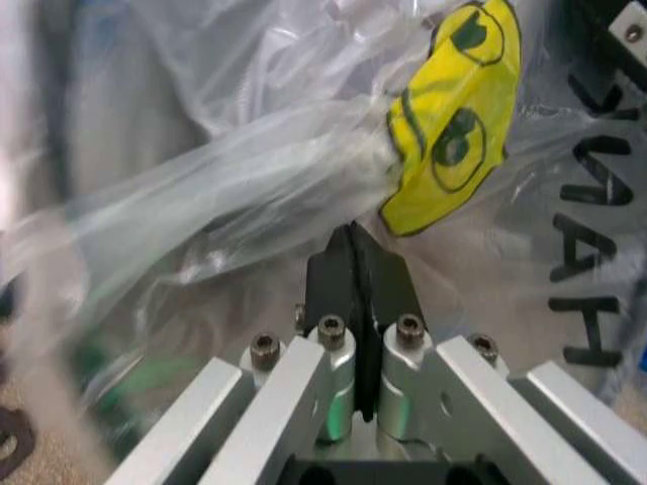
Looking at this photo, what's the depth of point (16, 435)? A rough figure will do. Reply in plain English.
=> It's about 0.35 metres away.
